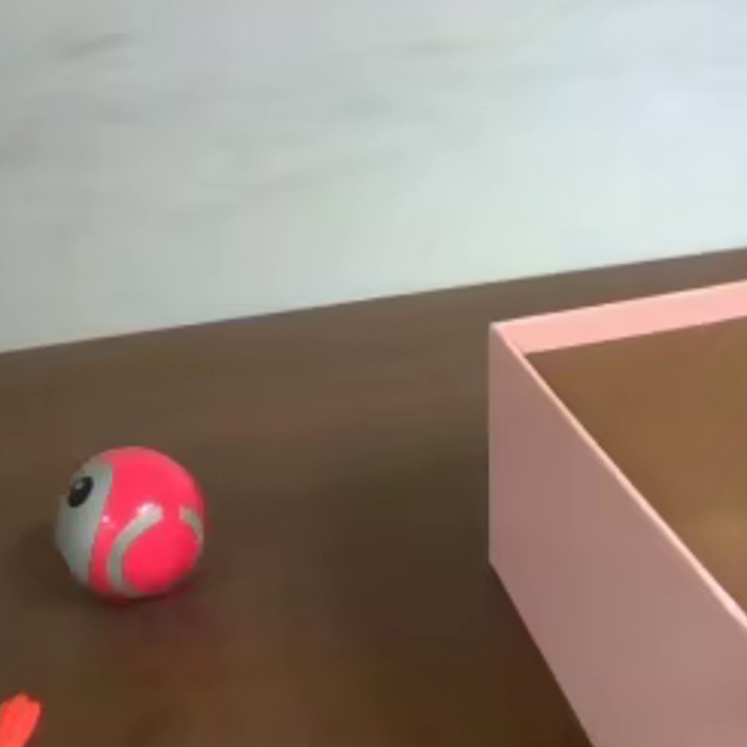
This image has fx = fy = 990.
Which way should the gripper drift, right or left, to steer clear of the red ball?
Right.
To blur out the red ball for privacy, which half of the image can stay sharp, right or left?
Right.
